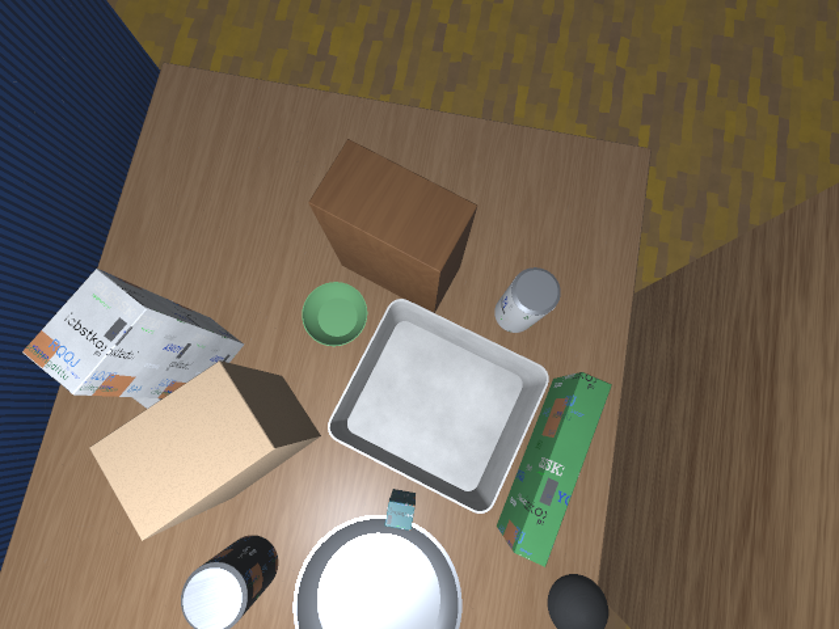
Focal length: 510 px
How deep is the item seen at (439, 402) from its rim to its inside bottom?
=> 12.8 centimeters
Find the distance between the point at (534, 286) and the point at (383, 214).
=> 18.3 centimeters
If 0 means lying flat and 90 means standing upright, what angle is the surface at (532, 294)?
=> 0°
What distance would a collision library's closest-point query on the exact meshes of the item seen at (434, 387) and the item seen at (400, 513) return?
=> 2.7 centimeters
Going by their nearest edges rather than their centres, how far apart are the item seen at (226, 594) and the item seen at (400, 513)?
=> 14.4 centimeters
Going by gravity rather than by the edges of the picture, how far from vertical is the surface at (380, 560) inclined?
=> 90°
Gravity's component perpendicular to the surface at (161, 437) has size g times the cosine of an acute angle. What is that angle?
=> 0°
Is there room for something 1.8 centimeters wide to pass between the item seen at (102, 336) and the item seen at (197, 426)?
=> yes
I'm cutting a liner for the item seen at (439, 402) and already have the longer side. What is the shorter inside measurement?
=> 15.9 centimeters
